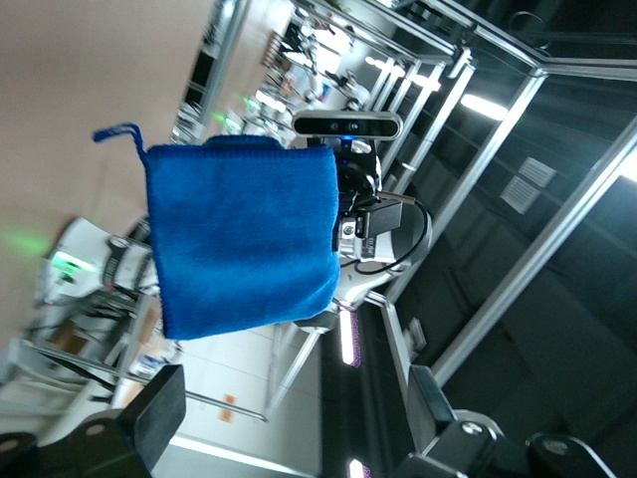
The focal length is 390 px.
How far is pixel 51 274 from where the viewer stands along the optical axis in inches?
36.43

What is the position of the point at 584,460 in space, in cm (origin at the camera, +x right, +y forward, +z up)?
(6.4, 9.3, -5.3)

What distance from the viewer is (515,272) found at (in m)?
1.07

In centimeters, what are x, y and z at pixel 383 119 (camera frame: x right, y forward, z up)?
(6.2, 38.2, 12.2)

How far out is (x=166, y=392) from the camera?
0.443 feet

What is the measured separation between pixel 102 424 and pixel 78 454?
11mm

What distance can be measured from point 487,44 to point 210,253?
1489 mm

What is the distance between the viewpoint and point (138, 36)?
0.90m

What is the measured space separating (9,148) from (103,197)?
0.48 m

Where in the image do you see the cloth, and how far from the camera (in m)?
(238, 239), 0.240 m

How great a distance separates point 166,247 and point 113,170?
100.5 cm

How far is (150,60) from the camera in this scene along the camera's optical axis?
3.365ft

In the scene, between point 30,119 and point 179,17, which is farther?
point 179,17

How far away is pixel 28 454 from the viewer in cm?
9.9

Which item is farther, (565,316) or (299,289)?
(565,316)

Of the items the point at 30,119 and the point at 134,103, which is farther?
the point at 134,103

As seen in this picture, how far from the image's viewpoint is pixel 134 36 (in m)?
0.88

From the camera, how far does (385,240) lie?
415 millimetres
